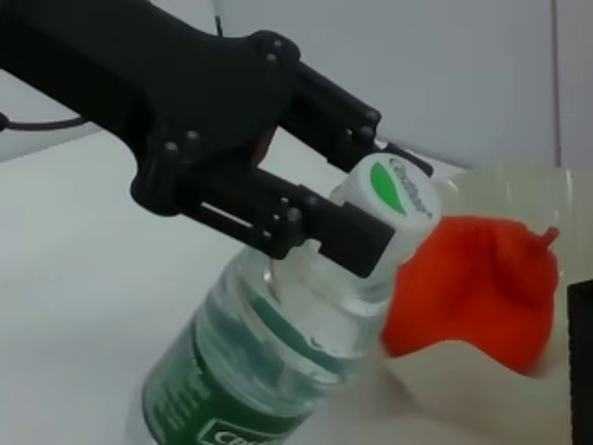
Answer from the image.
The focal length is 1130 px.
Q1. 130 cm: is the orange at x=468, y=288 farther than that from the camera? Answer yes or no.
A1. No.

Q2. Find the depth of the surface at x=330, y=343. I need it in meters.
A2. 0.393

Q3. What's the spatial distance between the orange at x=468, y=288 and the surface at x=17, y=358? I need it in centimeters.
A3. 25.6

